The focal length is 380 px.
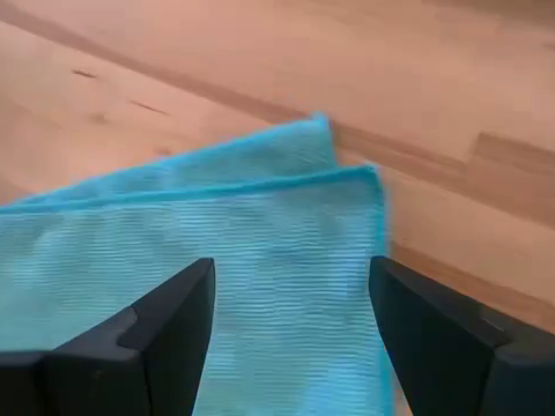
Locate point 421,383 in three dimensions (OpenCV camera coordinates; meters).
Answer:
(0.030, 0.037, 0.081)

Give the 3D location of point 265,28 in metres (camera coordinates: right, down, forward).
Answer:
(-0.006, -0.088, 0.183)

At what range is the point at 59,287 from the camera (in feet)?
0.675

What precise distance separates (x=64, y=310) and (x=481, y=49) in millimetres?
243

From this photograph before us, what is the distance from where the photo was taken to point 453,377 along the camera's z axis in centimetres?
6.9

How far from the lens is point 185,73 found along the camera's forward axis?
194 millimetres

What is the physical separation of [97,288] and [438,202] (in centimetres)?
17.6

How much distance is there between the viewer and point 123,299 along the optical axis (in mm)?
194

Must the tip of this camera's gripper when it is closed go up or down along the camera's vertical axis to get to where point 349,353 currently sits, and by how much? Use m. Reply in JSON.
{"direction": "down", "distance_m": 0.044}

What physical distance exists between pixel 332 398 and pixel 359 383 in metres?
0.014

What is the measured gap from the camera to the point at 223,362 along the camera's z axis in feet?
0.584

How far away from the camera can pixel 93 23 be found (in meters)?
0.212

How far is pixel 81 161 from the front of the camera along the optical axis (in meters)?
0.208

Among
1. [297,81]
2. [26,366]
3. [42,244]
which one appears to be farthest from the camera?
[42,244]

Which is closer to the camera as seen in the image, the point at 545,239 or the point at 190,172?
the point at 545,239

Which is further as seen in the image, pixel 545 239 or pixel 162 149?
pixel 162 149

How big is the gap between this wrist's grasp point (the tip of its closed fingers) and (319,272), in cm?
6.2

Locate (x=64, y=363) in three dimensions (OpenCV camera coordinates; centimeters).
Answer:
(-2.2, 1.6, 3.7)

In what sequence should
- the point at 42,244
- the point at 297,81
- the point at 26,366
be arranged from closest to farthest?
the point at 26,366
the point at 297,81
the point at 42,244

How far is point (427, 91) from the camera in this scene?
16.2cm

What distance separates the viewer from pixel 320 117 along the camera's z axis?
173 millimetres

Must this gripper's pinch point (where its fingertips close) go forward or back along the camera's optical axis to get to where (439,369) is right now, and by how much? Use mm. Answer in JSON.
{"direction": "back", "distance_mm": 36}

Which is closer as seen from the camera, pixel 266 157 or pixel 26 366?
pixel 26 366

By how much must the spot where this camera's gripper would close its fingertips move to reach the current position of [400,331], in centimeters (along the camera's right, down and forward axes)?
(2.4, 1.0, -2.1)

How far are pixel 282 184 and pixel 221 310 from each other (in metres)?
0.067

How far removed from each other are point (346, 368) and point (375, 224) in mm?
63

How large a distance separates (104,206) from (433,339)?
18.0 cm
